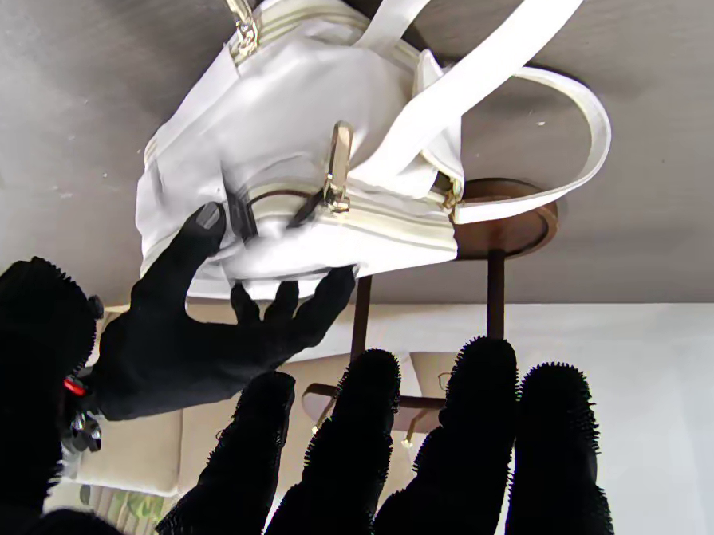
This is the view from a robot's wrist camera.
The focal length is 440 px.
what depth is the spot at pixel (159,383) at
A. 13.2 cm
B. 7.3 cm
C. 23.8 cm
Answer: C
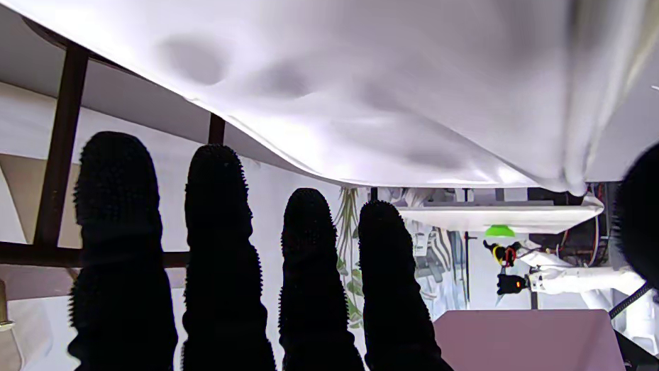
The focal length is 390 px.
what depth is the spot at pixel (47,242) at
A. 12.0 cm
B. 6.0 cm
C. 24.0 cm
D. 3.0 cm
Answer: C
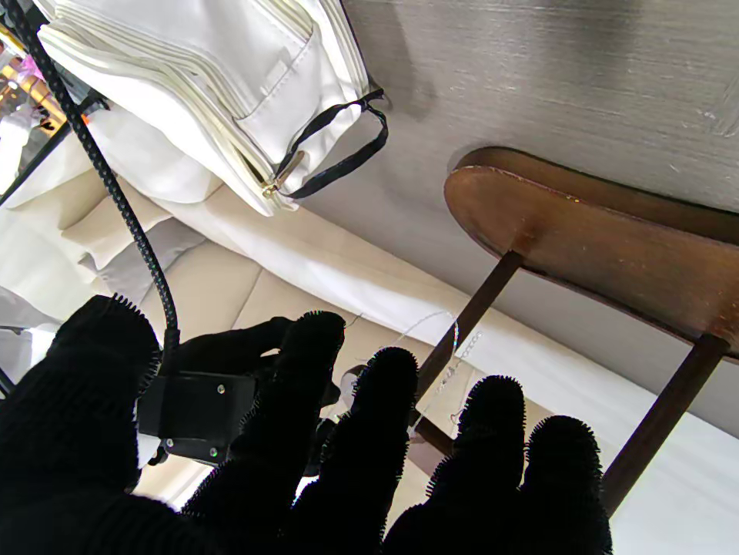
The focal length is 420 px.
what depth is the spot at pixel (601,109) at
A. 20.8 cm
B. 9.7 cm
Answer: A
